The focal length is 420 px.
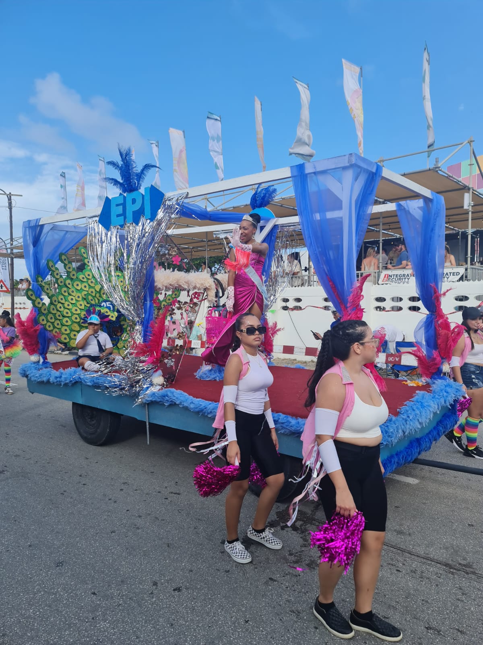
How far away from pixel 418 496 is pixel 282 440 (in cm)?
155

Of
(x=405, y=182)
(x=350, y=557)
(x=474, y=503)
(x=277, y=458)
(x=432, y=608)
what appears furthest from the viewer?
(x=405, y=182)

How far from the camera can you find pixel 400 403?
3.70 metres

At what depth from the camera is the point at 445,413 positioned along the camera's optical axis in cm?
406

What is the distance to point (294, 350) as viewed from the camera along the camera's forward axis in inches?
434

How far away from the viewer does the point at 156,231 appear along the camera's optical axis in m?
4.55

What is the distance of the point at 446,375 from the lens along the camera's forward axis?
4.55m

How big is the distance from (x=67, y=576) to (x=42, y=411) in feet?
16.0

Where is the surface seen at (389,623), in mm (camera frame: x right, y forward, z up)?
(761, 2174, -1547)

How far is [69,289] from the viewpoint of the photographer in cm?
620

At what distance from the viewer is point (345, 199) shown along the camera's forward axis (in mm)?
3562

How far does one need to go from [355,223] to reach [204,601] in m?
2.98

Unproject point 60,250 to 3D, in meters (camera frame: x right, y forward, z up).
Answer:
(-2.85, 6.65, 1.14)

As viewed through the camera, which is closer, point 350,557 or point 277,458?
point 350,557

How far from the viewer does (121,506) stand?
3.58 m

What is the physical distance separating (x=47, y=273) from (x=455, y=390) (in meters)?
5.59

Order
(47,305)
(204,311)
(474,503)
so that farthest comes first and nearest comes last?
(204,311), (47,305), (474,503)

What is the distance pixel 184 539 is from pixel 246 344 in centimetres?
149

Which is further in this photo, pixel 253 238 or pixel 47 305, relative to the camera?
pixel 47 305

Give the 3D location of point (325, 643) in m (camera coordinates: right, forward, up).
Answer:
(0.42, 2.09, -1.59)

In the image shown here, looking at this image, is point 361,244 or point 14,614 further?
point 361,244

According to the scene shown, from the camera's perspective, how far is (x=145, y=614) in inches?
90.0

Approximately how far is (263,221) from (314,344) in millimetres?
5593
